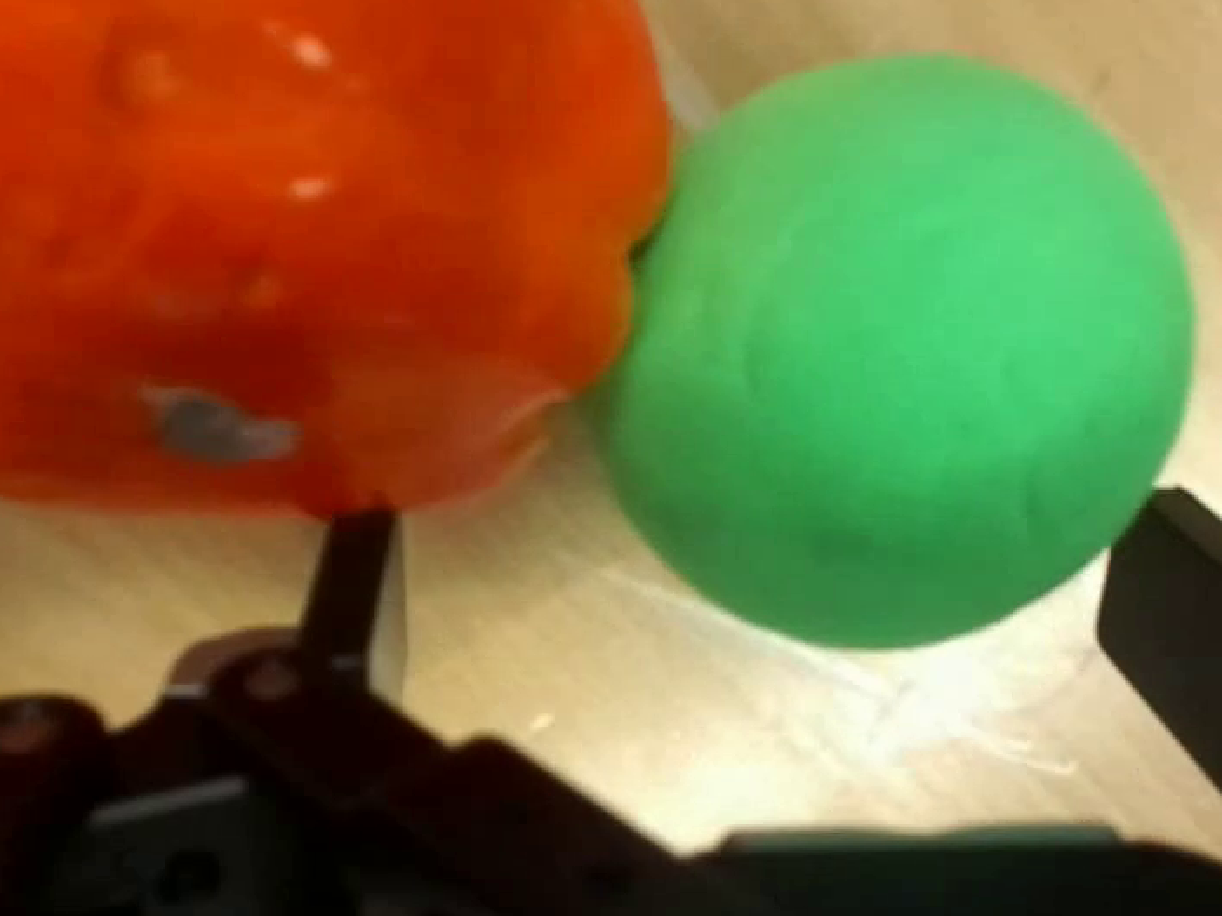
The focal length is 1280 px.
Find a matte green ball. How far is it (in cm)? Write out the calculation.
Position in the image: (903, 346)
Edge pixels: (645, 254), (1165, 460)
Span in pixels = √((1165 - 645)² + (460 - 254)²) = 559 px
Actual span ≈ 5.5 cm
Distance = focal length × actual span / span in pixels = 1280 × 5.5 / 559 = 12.6 cm
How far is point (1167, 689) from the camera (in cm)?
14.5
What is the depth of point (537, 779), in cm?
9.2
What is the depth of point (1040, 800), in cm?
18.2
